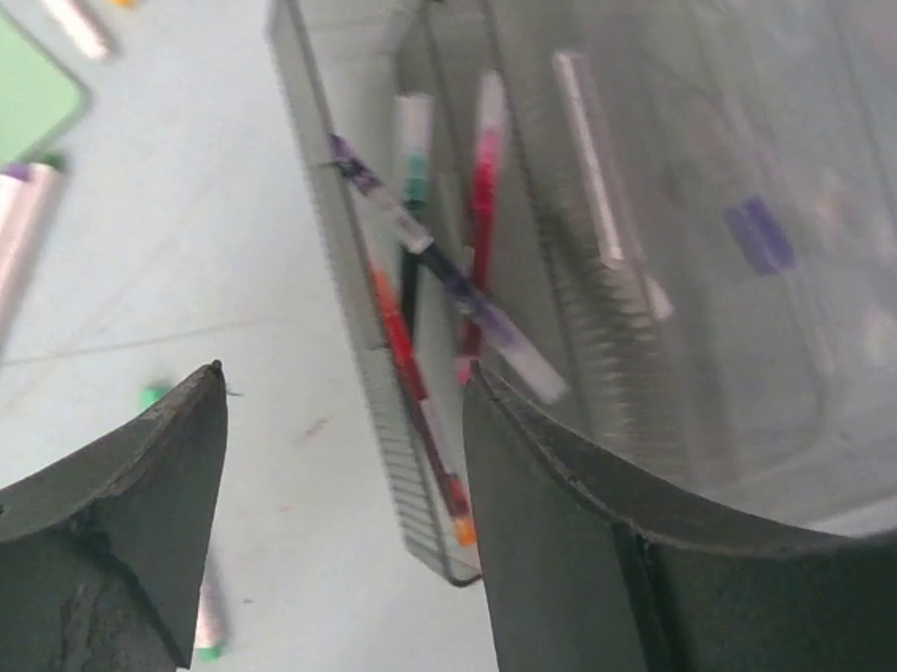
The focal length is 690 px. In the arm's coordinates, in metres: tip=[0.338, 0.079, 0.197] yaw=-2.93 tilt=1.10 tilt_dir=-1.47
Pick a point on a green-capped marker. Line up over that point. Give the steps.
Green-capped marker: pixel (11, 254)
Going straight down, the gripper lands at: (258, 410)
Offset right in the picture ≈ -0.114 m
Offset up in the picture ≈ 0.068 m
Picture right, in the arm's axes = (cos(yaw), sin(yaw)) = (cos(-2.93), sin(-2.93)) = (-0.978, -0.210)
Picture up, in the arm's axes = (-sin(yaw), cos(yaw)) = (0.210, -0.978)
Move = offset right × picture right + offset up × picture up = -0.114 × (-0.978, -0.210) + 0.068 × (0.210, -0.978) = (0.126, -0.043) m
Target = tip + move = (0.338, 0.079) + (0.126, -0.043) = (0.464, 0.036) m
Distance to move = √(0.126² + (-0.043)²) = 0.133 m
Lined up before moving (within 0.02 m)? 0.133 ≥ 0.02, so no
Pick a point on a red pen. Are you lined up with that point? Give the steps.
Red pen: pixel (487, 175)
Going straight down, the gripper lands at: (258, 410)
Offset right in the picture ≈ 0.090 m
Offset up in the picture ≈ 0.101 m
Picture right, in the arm's axes = (cos(yaw), sin(yaw)) = (cos(-2.93), sin(-2.93)) = (-0.978, -0.210)
Picture up, in the arm's axes = (-sin(yaw), cos(yaw)) = (0.210, -0.978)
Move = offset right × picture right + offset up × picture up = 0.090 × (-0.978, -0.210) + 0.101 × (0.210, -0.978) = (-0.067, -0.118) m
Target = tip + move = (0.338, 0.079) + (-0.067, -0.118) = (0.271, -0.039) m
Distance to move = √((-0.067)² + (-0.118)²) = 0.136 m
Lined up (within 0.02 m)? 0.136 ≥ 0.02, so no
